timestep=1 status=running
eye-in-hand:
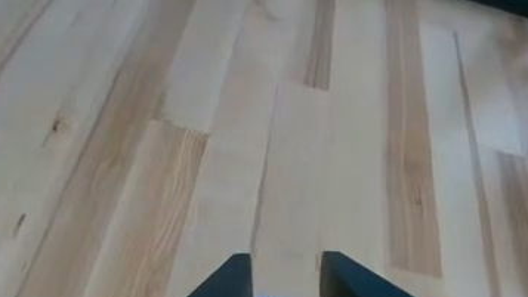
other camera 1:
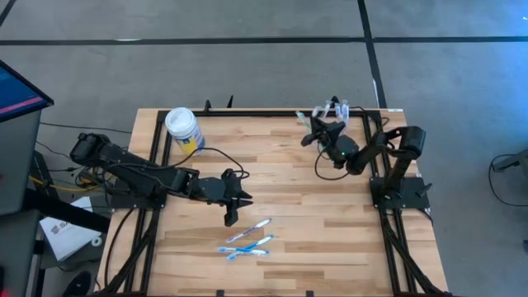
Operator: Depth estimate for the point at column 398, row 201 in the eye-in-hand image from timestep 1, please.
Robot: approximately 354 mm
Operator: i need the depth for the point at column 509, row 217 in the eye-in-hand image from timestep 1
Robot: approximately 370 mm
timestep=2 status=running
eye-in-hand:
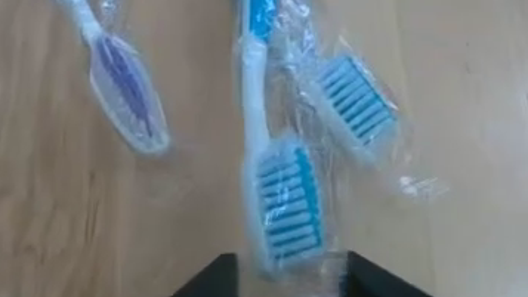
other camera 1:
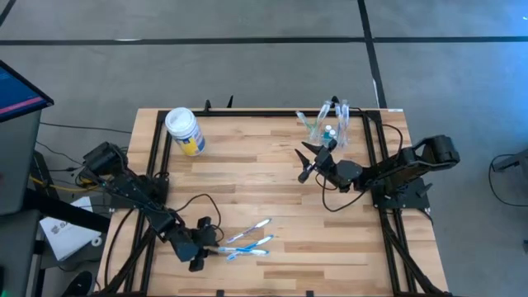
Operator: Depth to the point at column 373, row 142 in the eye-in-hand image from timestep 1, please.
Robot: approximately 387 mm
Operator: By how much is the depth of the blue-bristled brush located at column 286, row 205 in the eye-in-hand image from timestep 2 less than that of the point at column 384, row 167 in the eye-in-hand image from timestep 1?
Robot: 270 mm
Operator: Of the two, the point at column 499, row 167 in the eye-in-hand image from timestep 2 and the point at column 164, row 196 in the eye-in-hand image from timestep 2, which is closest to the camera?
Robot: the point at column 164, row 196 in the eye-in-hand image from timestep 2
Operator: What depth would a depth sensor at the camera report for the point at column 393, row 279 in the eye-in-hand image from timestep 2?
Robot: approximately 89 mm
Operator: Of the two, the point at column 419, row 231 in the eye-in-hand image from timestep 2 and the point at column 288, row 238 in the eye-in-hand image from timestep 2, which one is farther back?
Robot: the point at column 419, row 231 in the eye-in-hand image from timestep 2
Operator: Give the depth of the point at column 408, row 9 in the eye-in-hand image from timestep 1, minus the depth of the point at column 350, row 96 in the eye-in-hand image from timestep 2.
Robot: 390 mm
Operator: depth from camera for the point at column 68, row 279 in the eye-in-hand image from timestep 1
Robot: approximately 261 mm
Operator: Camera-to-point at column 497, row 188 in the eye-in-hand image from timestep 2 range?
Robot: approximately 151 mm
